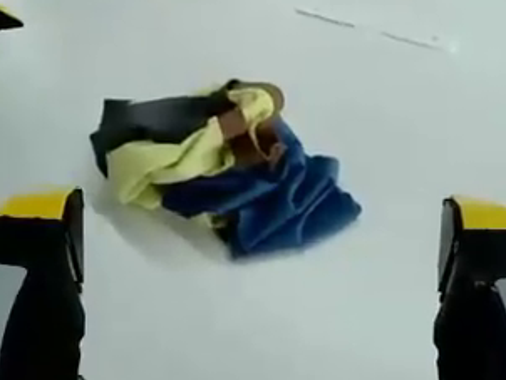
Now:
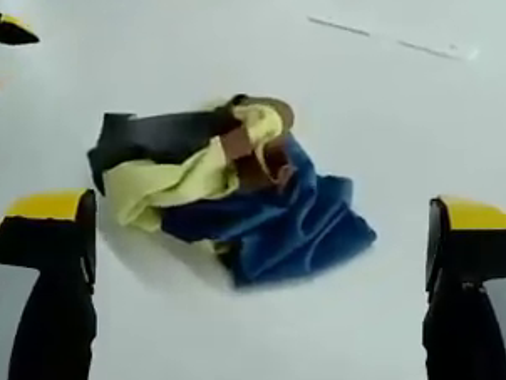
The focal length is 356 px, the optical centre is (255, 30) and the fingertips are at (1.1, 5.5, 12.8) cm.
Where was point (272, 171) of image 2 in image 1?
[264, 149]
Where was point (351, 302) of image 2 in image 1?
[340, 271]
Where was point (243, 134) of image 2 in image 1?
[238, 115]
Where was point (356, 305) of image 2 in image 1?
[345, 274]
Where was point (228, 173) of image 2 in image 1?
[224, 151]
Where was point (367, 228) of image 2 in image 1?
[353, 202]
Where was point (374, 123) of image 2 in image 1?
[358, 109]
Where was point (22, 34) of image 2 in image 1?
[8, 20]
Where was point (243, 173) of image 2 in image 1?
[238, 151]
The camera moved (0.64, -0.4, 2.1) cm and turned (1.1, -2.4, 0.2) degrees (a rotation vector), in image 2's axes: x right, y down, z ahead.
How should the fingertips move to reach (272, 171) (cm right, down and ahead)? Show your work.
Match in image 1: (264, 149)
Lens distortion: too large to triangulate
Depth by eye: about 24.8 cm
Right of the camera: about 1.2 cm
Down from the camera: about 10.4 cm
Offset = (right, down, depth) - fingertips = (1.2, 10.4, 24.8) - (1.1, 5.5, 12.8) = (0.1, 4.9, 12.0) cm
Between the fingers? no
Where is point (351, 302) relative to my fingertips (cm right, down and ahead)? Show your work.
Match in image 1: (340, 271)
Lens distortion: too large to triangulate
Depth by eye: about 16.9 cm
Right of the camera: about 6.0 cm
Down from the camera: about 17.0 cm
Offset = (right, down, depth) - fingertips = (6.0, 17.0, 16.9) - (1.1, 5.5, 12.8) = (4.9, 11.5, 4.1) cm
Between the fingers? no
